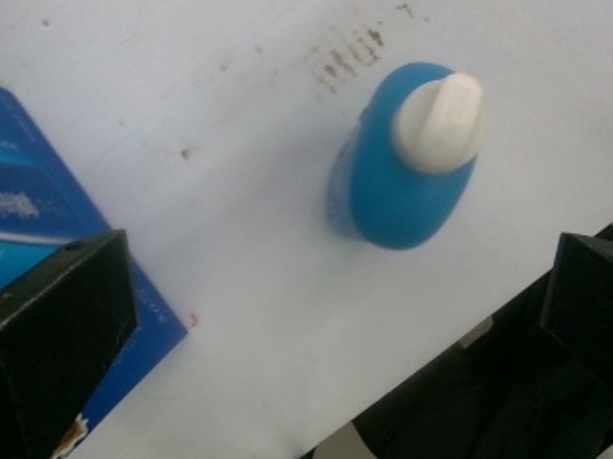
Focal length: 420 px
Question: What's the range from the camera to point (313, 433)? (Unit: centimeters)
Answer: Approx. 34.5 centimeters

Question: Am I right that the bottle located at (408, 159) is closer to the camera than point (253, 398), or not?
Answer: Yep

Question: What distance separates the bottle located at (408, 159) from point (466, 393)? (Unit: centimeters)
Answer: Approx. 40.1 centimeters

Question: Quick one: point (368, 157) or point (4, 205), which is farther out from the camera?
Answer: Point (4, 205)

